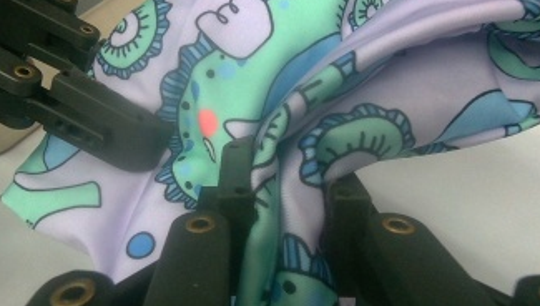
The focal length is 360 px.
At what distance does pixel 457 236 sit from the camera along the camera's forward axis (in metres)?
0.23

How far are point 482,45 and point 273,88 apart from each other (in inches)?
1.95

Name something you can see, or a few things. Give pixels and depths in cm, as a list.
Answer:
- cloth (356, 75): 8.3 cm

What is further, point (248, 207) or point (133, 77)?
point (133, 77)

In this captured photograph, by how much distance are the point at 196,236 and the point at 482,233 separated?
213mm

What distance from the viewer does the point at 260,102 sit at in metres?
0.09

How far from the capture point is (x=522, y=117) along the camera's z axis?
0.09 meters

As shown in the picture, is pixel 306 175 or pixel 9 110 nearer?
pixel 306 175

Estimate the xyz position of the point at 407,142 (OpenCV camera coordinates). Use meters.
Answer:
(0.032, -0.003, 0.087)

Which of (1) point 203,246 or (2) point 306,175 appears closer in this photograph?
(1) point 203,246

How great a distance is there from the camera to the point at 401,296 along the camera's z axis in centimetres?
5.7

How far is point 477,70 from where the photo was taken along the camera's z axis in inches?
3.40

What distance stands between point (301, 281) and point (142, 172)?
0.06 meters

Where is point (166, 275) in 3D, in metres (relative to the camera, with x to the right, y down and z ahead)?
(-0.016, 0.019, 0.055)

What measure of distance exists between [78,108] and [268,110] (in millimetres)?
52

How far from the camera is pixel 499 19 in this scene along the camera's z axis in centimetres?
8.1

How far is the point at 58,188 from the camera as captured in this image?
0.10 meters

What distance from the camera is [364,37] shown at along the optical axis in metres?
0.09
